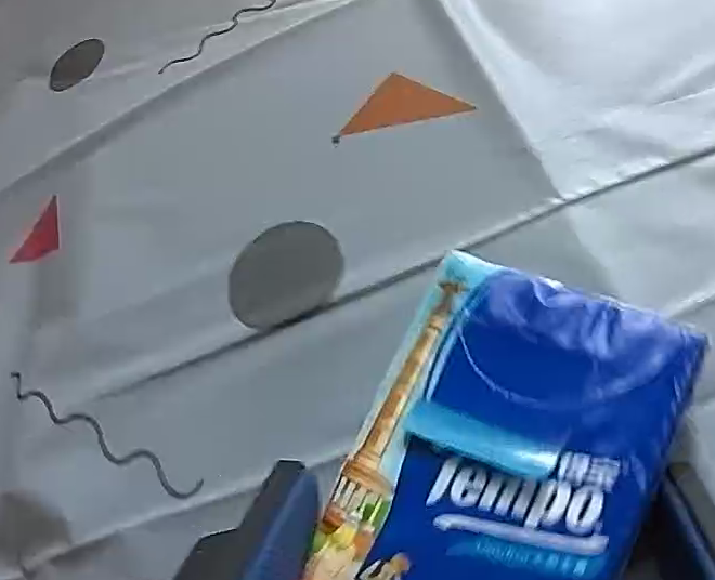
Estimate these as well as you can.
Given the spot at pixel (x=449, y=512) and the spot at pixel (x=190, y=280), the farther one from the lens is the spot at pixel (x=190, y=280).
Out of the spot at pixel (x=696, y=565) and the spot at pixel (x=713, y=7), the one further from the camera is the spot at pixel (x=713, y=7).
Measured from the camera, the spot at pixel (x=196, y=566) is 3.5 inches away.
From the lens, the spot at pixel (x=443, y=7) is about 7.7 inches away.
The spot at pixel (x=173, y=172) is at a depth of 7.8 inches.
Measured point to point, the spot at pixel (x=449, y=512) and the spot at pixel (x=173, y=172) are 5.5 inches apart.
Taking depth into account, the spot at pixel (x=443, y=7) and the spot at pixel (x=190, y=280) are 4.4 inches apart.
